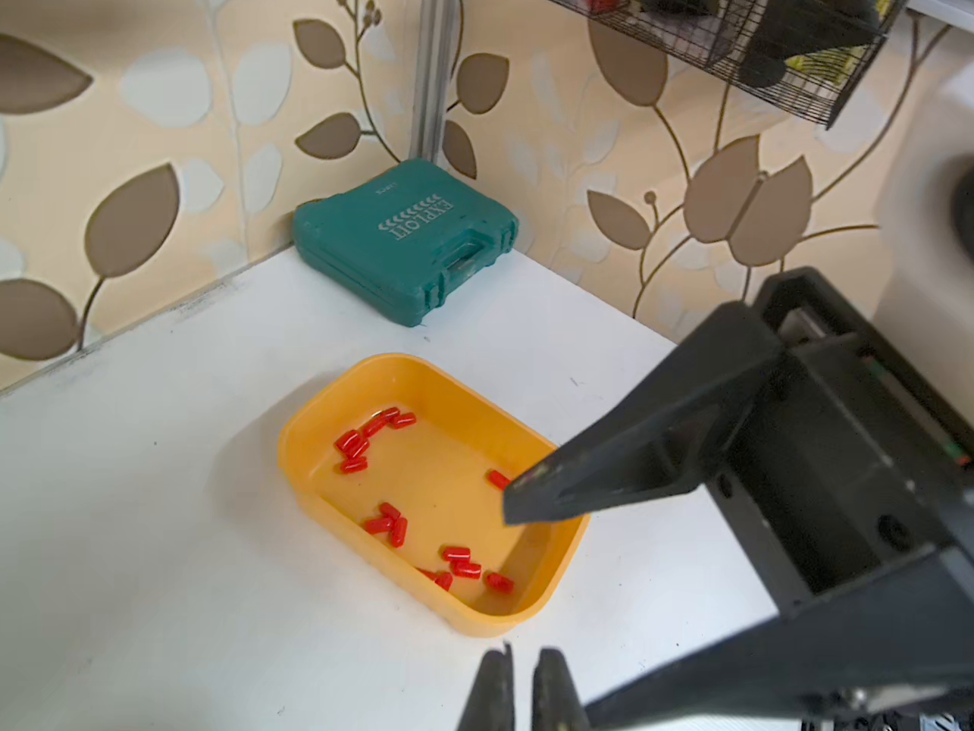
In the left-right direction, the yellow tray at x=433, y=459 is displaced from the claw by 0.088 m left.
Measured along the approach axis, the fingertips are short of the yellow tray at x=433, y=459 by 0.342 m.
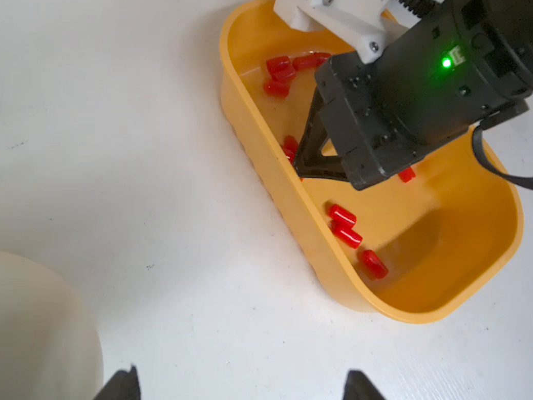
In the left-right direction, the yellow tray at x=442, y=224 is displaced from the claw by 0.177 m right.
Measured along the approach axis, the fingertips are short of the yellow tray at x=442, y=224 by 0.195 m.
